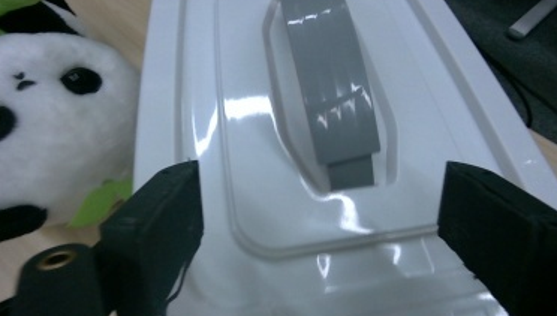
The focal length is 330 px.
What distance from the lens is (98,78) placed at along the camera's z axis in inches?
8.48

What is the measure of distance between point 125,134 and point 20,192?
0.209 ft

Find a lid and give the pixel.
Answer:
(427, 126)

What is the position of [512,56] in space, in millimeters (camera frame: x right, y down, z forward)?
(952, -414, 1270)

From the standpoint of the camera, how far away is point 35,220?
19.5 centimetres

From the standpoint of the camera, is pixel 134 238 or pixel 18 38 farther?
pixel 18 38

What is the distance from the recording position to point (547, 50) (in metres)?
1.291

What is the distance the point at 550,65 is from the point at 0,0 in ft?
5.447

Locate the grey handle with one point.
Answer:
(328,74)

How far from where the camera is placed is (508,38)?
1325mm

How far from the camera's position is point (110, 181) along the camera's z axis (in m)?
0.218

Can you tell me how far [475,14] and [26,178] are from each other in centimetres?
171.1

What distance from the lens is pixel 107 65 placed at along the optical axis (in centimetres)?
22.5

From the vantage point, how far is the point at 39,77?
7.59 inches

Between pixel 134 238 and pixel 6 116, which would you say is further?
pixel 6 116

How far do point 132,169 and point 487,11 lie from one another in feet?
5.622

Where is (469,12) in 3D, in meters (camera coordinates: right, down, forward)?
(0.851, -0.648, 1.401)

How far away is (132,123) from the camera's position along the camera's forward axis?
0.725 ft

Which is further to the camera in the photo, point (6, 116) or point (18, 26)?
point (18, 26)
